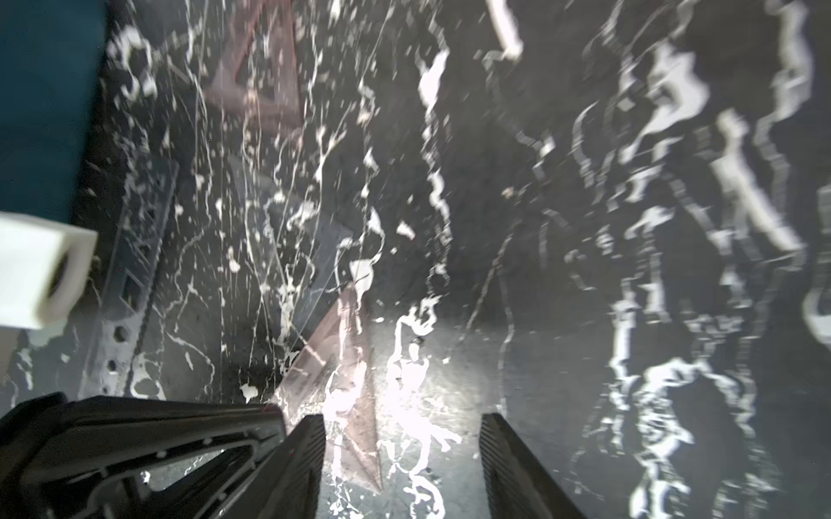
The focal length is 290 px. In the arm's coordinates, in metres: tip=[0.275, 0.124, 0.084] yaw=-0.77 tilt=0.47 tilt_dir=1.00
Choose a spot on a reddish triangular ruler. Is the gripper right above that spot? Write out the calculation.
Reddish triangular ruler: pixel (345, 360)
Where the gripper would land: (426, 355)
Offset right in the picture ≈ -0.049 m
Offset up in the picture ≈ -0.004 m
Picture right, in the arm's axes = (cos(yaw), sin(yaw)) = (cos(-0.77), sin(-0.77)) = (0.718, -0.696)
Picture up, in the arm's axes = (-sin(yaw), cos(yaw)) = (0.696, 0.718)
Move = offset right × picture right + offset up × picture up = -0.049 × (0.718, -0.696) + (-0.004) × (0.696, 0.718) = (-0.038, 0.031) m
Goal = tip + move = (0.275, 0.124) + (-0.038, 0.031) = (0.237, 0.155) m
Length of the move = √((-0.038)² + 0.031²) = 0.049 m
Lined up (within 0.02 m)? 0.049 ≥ 0.02, so no
